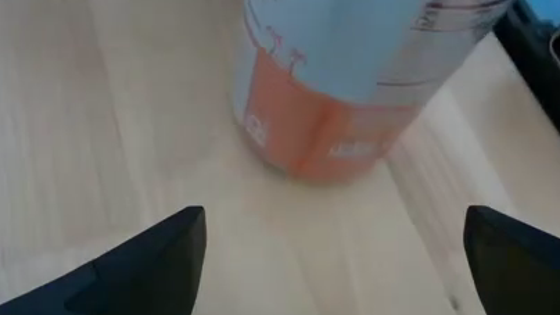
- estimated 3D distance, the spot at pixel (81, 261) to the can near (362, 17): 10.9 cm
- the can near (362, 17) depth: 9.8 cm
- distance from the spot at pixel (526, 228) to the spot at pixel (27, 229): 13.8 cm
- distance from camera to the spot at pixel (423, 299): 15.5 cm
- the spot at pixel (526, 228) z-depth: 8.9 cm
